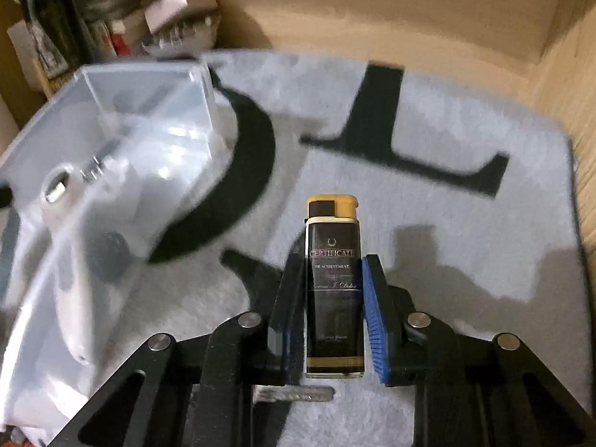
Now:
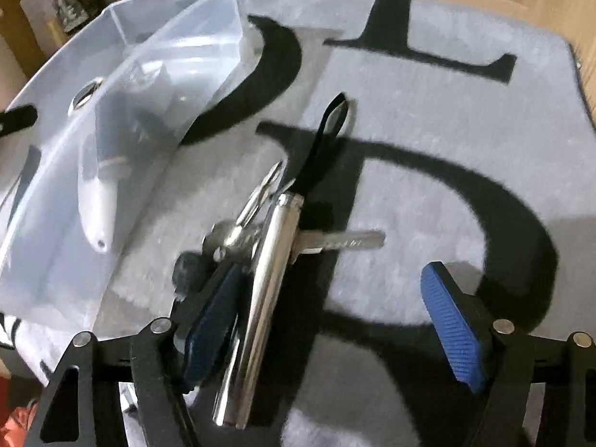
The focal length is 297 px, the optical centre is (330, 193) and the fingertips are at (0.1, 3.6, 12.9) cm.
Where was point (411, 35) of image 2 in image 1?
[396, 130]
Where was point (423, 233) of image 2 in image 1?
[371, 392]
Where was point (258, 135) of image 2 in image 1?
[222, 266]
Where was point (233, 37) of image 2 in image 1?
[202, 132]
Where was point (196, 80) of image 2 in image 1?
[165, 179]
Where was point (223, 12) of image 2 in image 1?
[191, 107]
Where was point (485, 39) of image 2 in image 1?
[479, 134]
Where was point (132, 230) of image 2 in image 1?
[108, 345]
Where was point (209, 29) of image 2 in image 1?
[178, 121]
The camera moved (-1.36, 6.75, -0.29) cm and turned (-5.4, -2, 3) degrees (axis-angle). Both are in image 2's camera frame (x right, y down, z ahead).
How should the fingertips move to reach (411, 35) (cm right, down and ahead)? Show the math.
In image 1: (396, 130)
Lens distortion: too large to triangulate
Depth ≈ 24.2 cm
Right of the camera ≈ 7.6 cm
Down from the camera ≈ -14.7 cm
From the fingertips = (right, down, depth) - fingertips = (7.6, -14.7, 24.2) - (0.1, 3.6, 12.9) = (7.5, -18.3, 11.3) cm
If I closed now, would that point be between the fingertips? no
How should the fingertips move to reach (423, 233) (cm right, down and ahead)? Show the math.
In image 1: (371, 392)
Lens distortion: too large to triangulate
Depth ≈ 13.7 cm
Right of the camera ≈ 4.5 cm
Down from the camera ≈ 1.9 cm
From the fingertips = (right, down, depth) - fingertips = (4.5, 1.9, 13.7) - (0.1, 3.6, 12.9) = (4.4, -1.7, 0.8) cm
If I closed now, would that point be between the fingertips? maybe
